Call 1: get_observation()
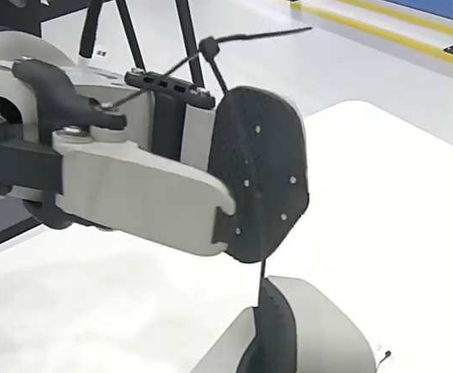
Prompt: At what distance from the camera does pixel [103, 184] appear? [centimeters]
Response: 12.3

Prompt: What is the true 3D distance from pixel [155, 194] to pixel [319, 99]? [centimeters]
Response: 152.0

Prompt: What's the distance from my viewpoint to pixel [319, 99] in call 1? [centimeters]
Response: 156.5

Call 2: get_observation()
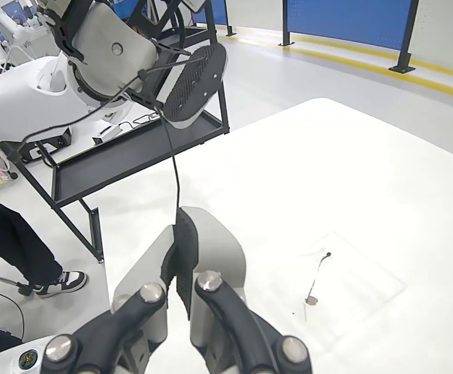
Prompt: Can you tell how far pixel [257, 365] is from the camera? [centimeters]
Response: 6.1

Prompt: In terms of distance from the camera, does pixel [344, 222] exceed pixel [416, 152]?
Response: No

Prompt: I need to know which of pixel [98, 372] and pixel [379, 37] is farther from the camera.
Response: pixel [379, 37]

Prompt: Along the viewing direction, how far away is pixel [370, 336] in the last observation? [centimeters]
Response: 25.9

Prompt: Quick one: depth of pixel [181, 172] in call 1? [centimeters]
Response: 12.2

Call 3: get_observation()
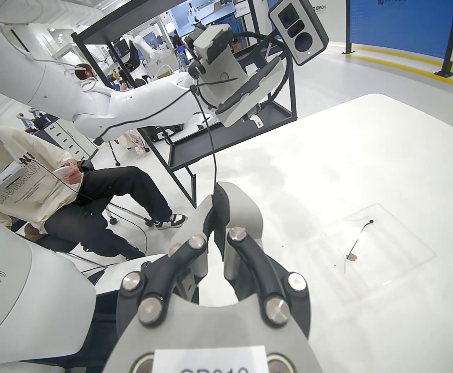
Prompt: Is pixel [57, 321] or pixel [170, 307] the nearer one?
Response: pixel [170, 307]

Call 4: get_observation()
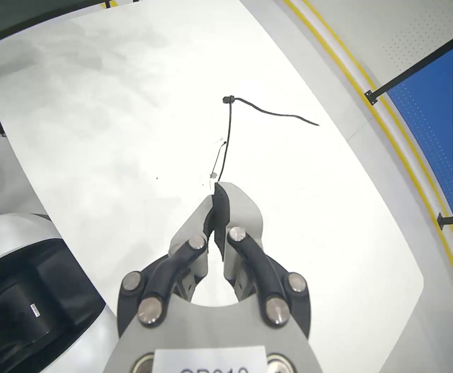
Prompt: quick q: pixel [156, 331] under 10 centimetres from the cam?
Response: Yes

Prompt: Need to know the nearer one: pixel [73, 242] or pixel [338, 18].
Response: pixel [73, 242]

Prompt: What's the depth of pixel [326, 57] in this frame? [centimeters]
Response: 140.4

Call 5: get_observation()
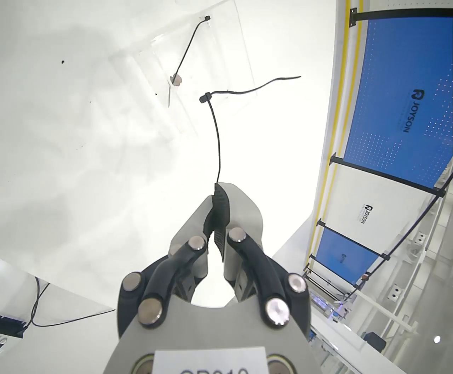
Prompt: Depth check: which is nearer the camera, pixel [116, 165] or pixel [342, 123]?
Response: pixel [116, 165]

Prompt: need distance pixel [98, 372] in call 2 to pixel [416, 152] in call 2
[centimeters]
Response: 52.0

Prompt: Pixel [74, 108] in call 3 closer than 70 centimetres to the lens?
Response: Yes

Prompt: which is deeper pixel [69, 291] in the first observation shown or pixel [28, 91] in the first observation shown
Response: pixel [69, 291] in the first observation shown

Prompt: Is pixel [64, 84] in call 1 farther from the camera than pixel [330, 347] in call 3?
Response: No

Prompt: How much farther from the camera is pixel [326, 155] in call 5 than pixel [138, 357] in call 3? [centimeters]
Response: 219.9

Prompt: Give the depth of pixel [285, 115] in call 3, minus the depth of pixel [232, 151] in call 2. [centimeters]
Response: 28.6

